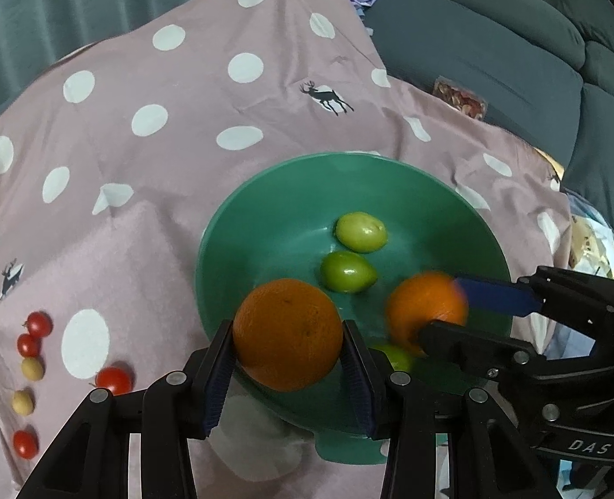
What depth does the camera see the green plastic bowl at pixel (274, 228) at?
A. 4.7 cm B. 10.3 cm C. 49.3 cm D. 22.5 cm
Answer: D
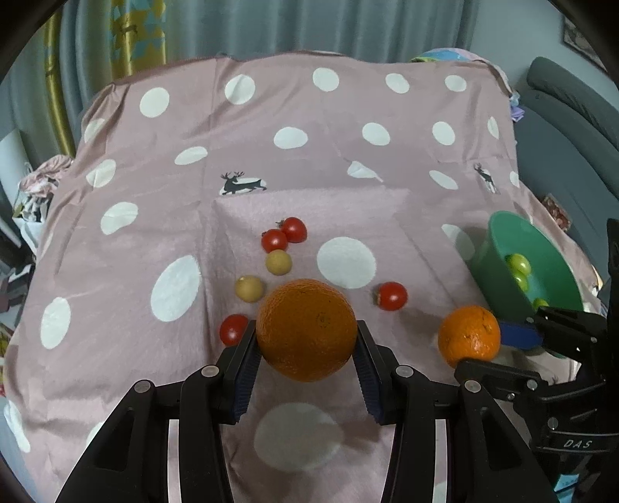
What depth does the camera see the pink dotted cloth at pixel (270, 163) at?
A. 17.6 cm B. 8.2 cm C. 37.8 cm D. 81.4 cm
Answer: C
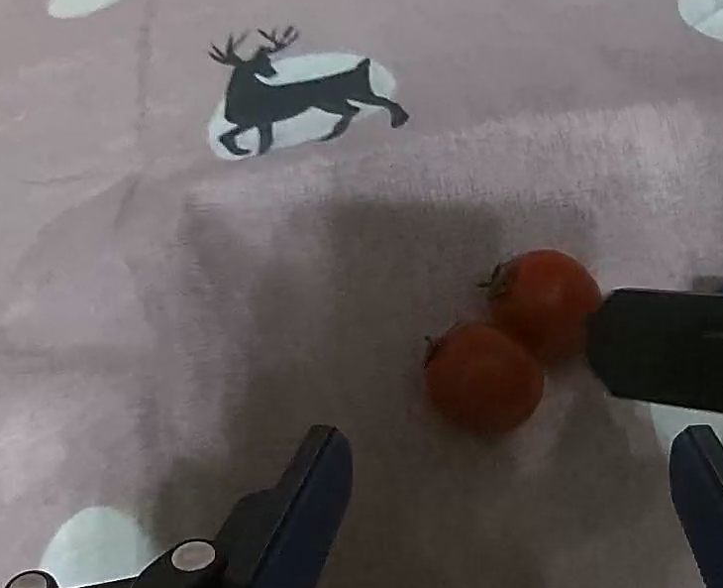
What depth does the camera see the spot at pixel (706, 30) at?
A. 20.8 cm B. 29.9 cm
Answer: A
